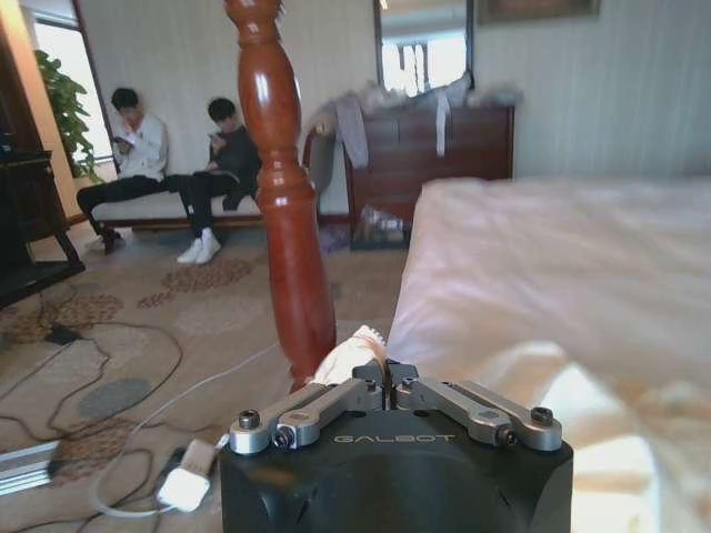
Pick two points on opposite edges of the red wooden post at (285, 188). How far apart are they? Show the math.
Actual size ≈ 7.4 cm
Opposite edges: (258, 193), (310, 185)
Apparent size = √((310 − 258)² + (193 − 185)²) = 53 px
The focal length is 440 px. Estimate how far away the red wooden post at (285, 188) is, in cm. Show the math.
Distance from the camera = focal length × actual size ÷ apparent size = 440 × 7.4 ÷ 53 = 61.4 cm
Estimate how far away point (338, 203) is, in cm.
375.2
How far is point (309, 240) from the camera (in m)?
0.652
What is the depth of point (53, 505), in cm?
116.6
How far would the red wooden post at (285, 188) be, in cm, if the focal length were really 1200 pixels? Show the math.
Distance from the camera = focal length × actual size ÷ apparent size = 1200 × 7.4 ÷ 53 = 167.5 cm
